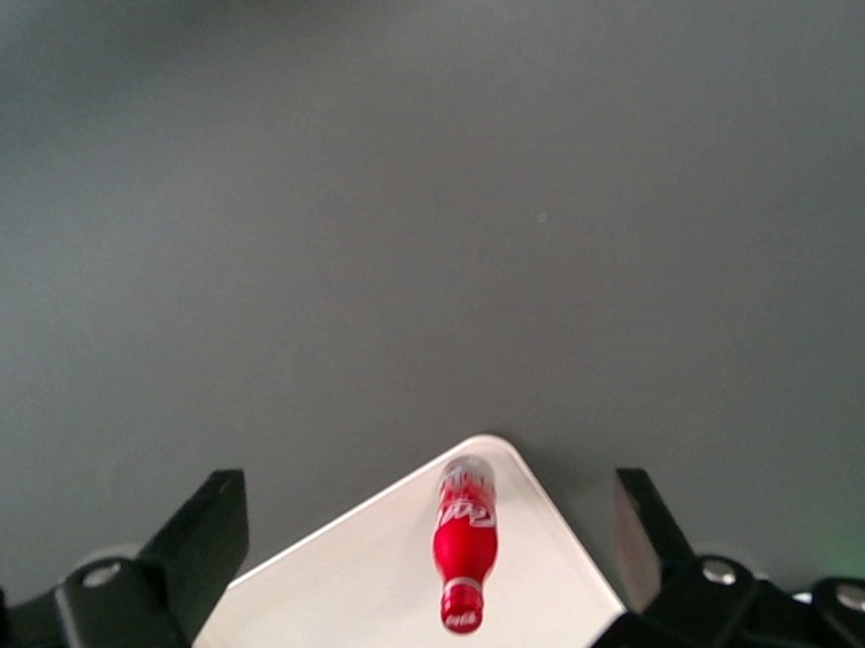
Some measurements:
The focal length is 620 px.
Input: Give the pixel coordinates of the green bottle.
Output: I can't find the green bottle in this picture.
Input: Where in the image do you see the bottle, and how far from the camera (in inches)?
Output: column 463, row 539, 17.3 inches
